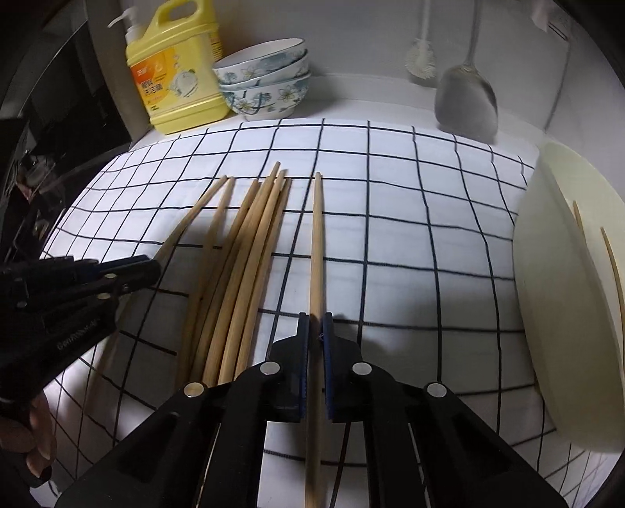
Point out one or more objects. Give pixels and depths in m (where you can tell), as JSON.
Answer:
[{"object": "checked cloth", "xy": [410, 218], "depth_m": 0.163}, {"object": "cream holder", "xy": [563, 281]}]

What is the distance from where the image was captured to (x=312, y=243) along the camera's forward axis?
6.14 inches

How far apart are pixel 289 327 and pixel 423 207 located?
132 millimetres

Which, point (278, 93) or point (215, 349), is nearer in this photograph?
point (215, 349)

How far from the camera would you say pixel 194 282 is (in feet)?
0.477

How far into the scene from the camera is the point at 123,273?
109 mm

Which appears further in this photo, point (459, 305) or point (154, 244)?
point (154, 244)

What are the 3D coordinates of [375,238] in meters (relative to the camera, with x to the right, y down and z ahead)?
(0.041, -0.018, 0.155)

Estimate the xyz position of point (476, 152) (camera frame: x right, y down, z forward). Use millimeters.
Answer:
(173, -120, 190)

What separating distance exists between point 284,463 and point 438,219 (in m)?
0.187

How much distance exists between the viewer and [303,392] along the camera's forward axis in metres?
0.069

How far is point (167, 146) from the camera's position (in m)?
0.237

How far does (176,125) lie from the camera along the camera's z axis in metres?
0.271

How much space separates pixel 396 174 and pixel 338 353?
16.3 centimetres

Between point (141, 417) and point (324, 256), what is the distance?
0.159 metres

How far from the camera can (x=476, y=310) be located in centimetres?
12.4

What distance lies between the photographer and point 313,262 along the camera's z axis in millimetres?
147
